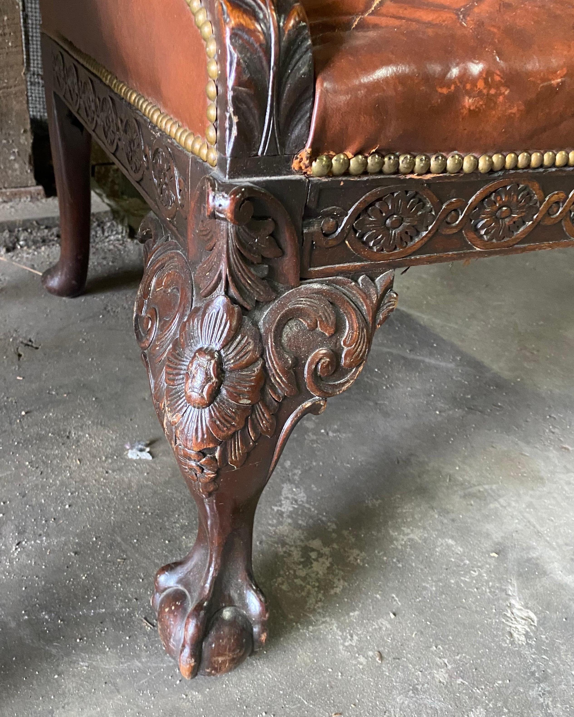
Going straight from the carved acanthus leaf located at (237,260) to the ball and claw foot located at (208,616) covers 29.4 cm.
The front-to-back separation from the ball and claw foot located at (208,616) back to the chair's rear leg located at (70,198) is 43.6 cm.
The camera sees pixel (424,69) at a depth of 66.5 cm.
In camera coordinates, the carved acanthus leaf located at (237,260) has a depth of 67.0 cm.
Pixel (353,611) has a depth from the camera of 87.8 cm.
Ranking pixel (523,274) and pixel (257,453) by depth, the farther comes out as pixel (523,274).
